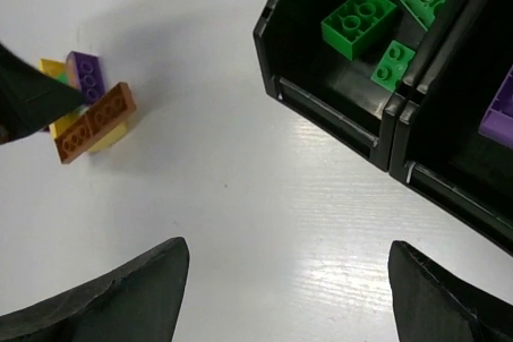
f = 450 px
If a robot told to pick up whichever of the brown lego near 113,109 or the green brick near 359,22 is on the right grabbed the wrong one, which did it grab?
the brown lego
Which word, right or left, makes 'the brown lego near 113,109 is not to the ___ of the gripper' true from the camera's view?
right
